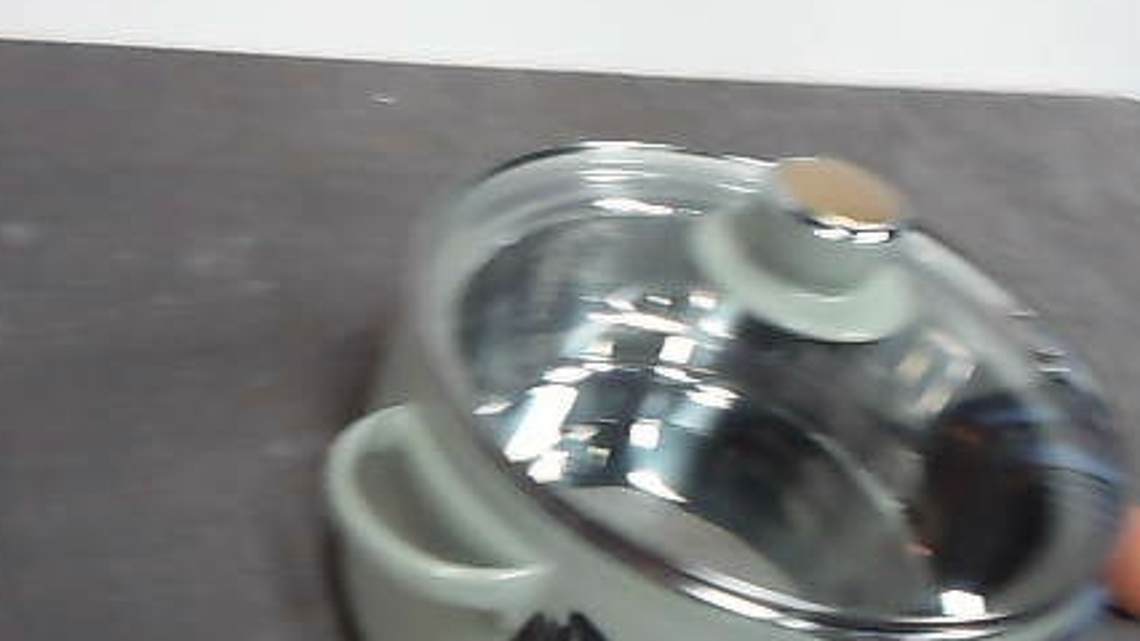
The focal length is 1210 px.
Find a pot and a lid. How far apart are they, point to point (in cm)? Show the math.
Pot: at (706, 407), depth ≈ 49.6 cm
Lid: at (652, 388), depth ≈ 49.3 cm
Offset across the image ≈ 2.3 cm
Depth offset = 49.6 − 49.3 = 0.3 cm
Distance = √(offset across the image² + depth offset²) = √(2.3² + 0.3²) = 2.3 cm
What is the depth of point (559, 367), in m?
0.472
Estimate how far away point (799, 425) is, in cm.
48.9
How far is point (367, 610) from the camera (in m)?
0.394
